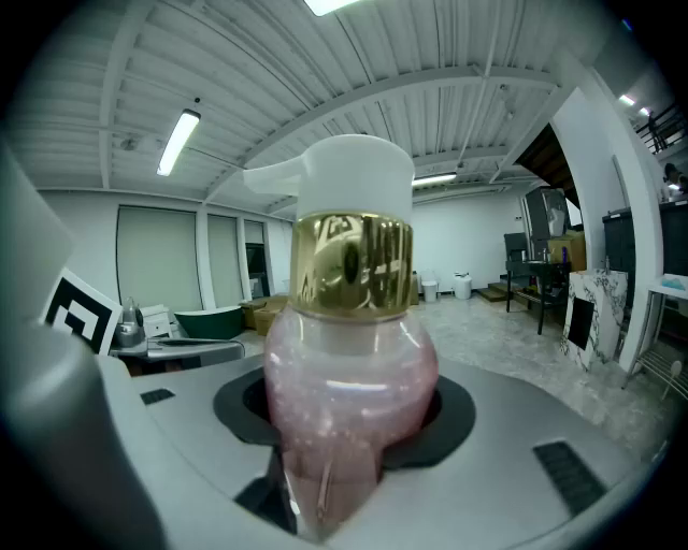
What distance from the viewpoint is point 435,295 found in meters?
3.274

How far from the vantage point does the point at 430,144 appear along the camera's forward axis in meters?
1.918

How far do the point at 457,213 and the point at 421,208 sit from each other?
2.804 feet

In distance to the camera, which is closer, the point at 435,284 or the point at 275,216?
the point at 435,284

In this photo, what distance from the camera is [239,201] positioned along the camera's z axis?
2971 mm

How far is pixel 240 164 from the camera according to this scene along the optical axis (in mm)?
1749

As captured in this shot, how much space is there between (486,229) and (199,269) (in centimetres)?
606.3

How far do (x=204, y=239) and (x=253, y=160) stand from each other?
1866mm

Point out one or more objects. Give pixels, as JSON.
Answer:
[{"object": "pink pump bottle", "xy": [349, 397]}]

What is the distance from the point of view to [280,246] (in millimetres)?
4262

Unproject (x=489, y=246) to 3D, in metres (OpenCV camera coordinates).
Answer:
(3.368, -0.607, 2.970)

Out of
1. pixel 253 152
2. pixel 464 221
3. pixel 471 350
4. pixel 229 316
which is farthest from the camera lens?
pixel 464 221

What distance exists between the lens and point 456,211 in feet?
10.605

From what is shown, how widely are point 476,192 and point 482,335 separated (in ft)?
10.346

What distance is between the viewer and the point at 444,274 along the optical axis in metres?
3.497

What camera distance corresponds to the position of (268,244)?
12.907ft

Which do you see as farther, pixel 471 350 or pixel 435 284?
pixel 435 284

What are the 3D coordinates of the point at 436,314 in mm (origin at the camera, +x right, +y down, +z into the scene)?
(1582, 702, 2480)
